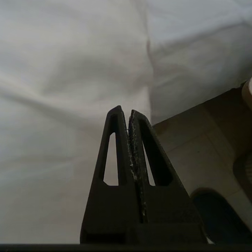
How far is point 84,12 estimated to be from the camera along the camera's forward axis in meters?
0.168

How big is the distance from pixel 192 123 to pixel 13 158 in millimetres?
670

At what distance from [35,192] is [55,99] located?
8.4 cm

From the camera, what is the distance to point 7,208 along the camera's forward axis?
0.641ft

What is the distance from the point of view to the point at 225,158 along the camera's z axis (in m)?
0.748

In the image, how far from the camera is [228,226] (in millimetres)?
688

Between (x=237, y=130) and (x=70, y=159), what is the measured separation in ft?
2.307

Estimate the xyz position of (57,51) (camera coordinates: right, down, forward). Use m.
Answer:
(-0.052, -0.056, 0.168)

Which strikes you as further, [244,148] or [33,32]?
[244,148]

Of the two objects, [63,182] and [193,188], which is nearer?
[63,182]

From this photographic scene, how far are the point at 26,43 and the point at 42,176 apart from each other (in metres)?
0.106

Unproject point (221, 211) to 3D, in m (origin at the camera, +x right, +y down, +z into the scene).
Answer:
(0.288, 0.259, 0.699)

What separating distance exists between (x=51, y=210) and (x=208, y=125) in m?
0.665

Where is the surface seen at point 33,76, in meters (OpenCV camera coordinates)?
(-0.070, -0.037, 0.168)

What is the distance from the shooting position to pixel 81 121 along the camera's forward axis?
0.180m

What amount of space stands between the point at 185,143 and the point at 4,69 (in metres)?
0.671

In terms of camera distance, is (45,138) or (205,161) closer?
(45,138)

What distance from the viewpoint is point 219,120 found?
0.767 metres

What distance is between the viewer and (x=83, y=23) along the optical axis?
169mm

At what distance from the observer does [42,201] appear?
195 mm

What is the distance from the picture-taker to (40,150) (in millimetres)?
180
